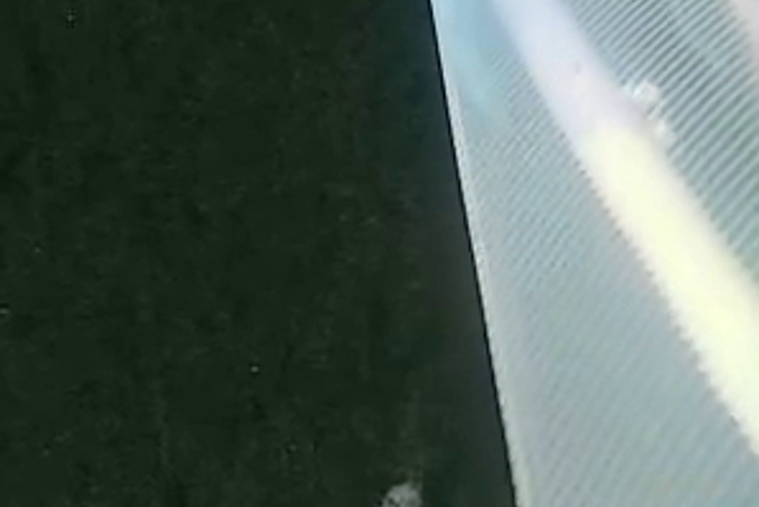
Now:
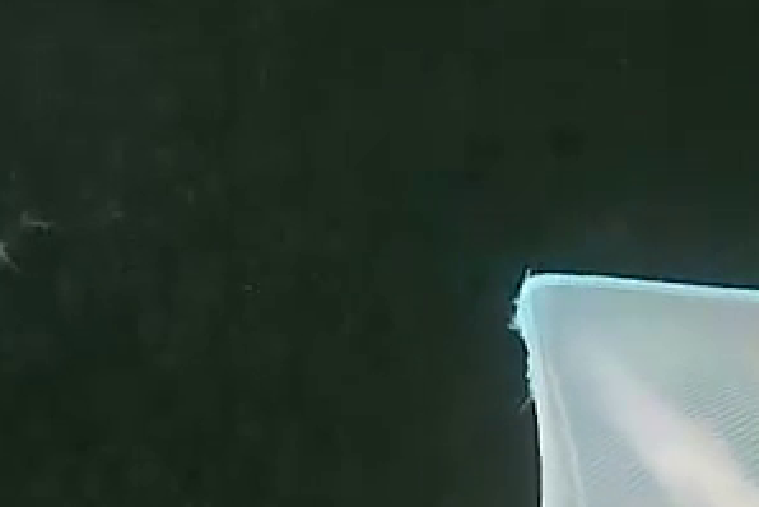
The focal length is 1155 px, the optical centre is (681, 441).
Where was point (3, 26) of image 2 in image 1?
out of view
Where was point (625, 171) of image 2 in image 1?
out of view
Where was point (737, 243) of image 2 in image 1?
out of view
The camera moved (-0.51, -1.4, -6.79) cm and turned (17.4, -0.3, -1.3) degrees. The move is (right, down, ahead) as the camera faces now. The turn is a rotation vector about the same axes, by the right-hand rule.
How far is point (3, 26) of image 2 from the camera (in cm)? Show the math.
Same point in image 1: out of view, so can't triangulate
Estimated depth ≈ 35.1 cm
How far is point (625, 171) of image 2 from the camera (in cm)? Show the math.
Same point in image 1: out of view, so can't triangulate
Estimated depth ≈ 33.0 cm
